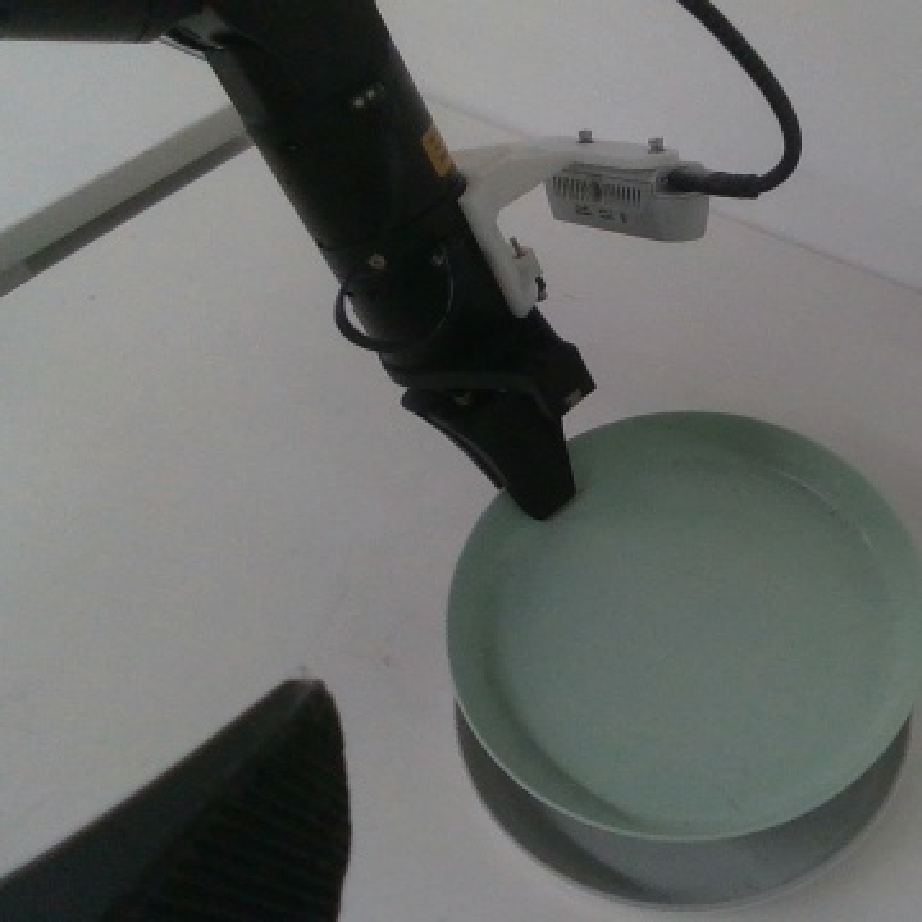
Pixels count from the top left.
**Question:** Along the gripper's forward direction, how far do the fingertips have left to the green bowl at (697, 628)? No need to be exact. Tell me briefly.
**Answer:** Around 31 centimeters to go.

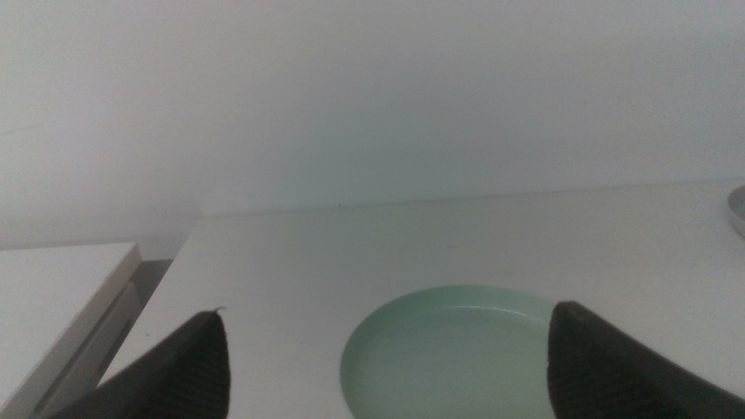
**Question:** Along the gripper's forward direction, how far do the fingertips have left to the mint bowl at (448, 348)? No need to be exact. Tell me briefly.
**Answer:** Around 24 centimeters to go.

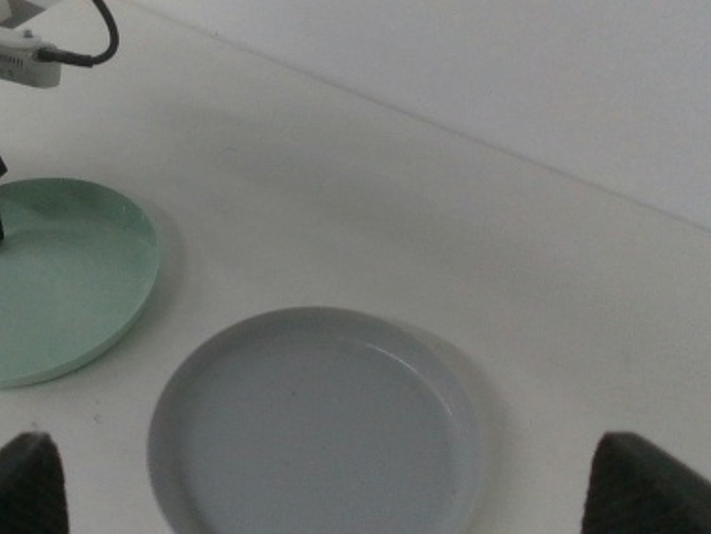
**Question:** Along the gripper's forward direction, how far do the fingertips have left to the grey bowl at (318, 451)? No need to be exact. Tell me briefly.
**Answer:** Around 32 centimeters to go.

